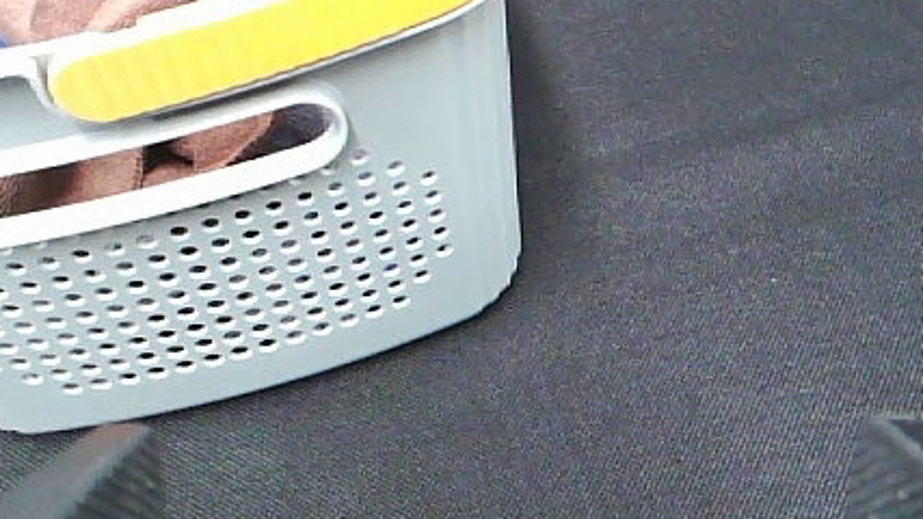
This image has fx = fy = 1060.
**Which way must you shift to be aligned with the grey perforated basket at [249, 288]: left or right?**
left

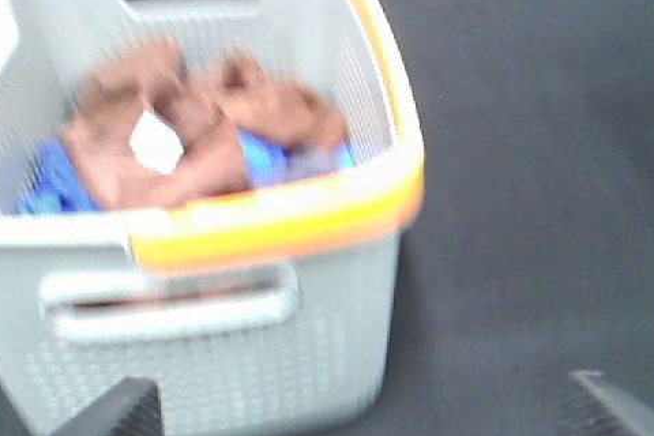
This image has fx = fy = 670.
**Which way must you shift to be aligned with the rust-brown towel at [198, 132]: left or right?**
left

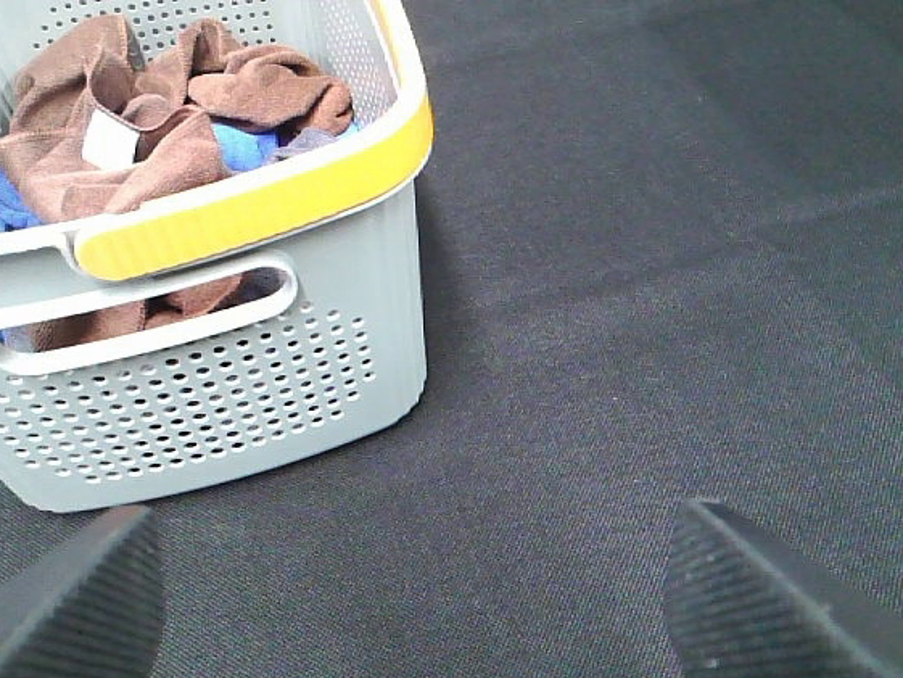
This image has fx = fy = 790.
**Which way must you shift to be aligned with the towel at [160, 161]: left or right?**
left

